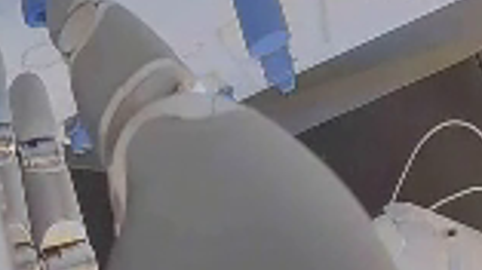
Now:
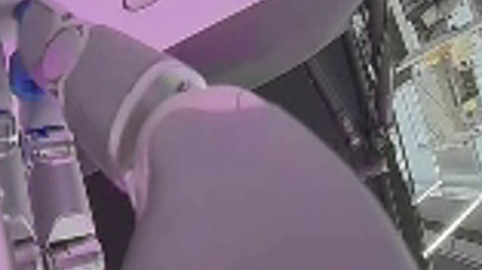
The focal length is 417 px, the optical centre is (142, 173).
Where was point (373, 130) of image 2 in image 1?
out of view
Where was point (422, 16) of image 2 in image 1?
out of view
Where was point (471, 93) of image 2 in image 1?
out of view
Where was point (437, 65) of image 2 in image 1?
out of view
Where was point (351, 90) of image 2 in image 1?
out of view
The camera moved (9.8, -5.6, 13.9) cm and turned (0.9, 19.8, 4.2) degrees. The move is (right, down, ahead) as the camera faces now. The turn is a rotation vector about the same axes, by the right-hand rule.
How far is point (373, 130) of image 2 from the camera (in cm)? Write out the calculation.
Same point in image 1: out of view, so can't triangulate
Depth ≈ 66.1 cm
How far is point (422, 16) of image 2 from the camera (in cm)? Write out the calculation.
Same point in image 1: out of view, so can't triangulate
Depth ≈ 281.2 cm
